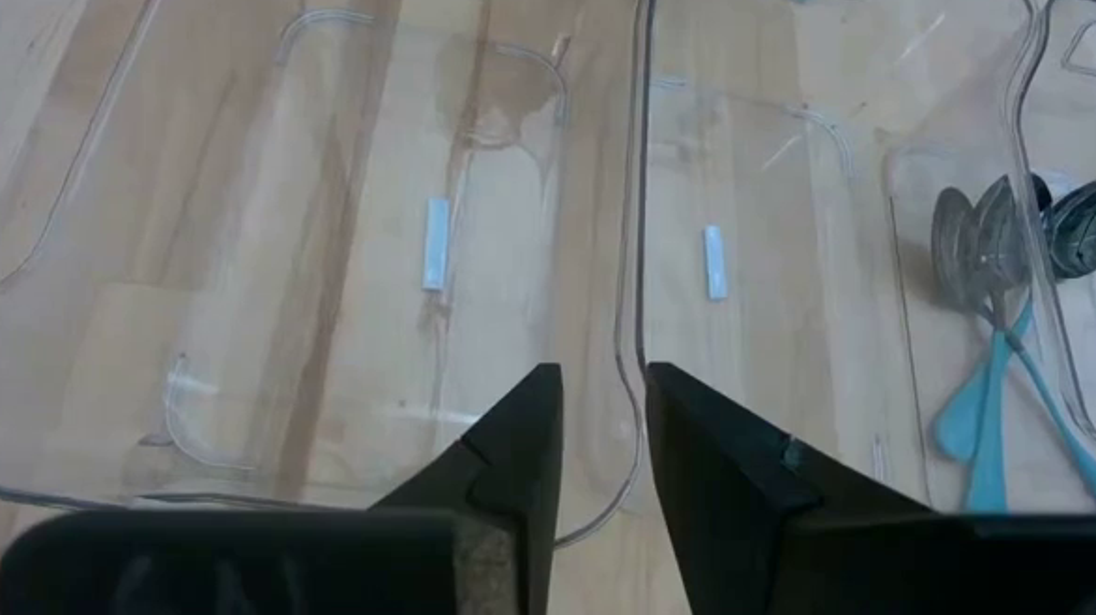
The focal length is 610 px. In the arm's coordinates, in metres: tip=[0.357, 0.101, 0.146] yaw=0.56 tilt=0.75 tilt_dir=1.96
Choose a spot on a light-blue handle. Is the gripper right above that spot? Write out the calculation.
Light-blue handle: at (986, 475)
Where the gripper would land: (513, 460)
Error right in the picture ≈ 0.228 m
Error up in the picture ≈ -0.003 m
Picture right, in the arm's axes = (cos(yaw), sin(yaw)) = (cos(0.56), sin(0.56)) = (0.847, 0.531)
Picture up, in the arm's axes = (-sin(yaw), cos(yaw)) = (-0.531, 0.847)
Move = error right × picture right + error up × picture up = 0.228 × (0.847, 0.531) + (-0.003) × (-0.531, 0.847) = (0.195, 0.119) m
Goal = tip + move = (0.357, 0.101) + (0.195, 0.119) = (0.552, 0.220) m
Length of the move = √(0.195² + 0.119²) = 0.228 m
Lined up (within 0.02 m)? 0.228 ≥ 0.02, so no
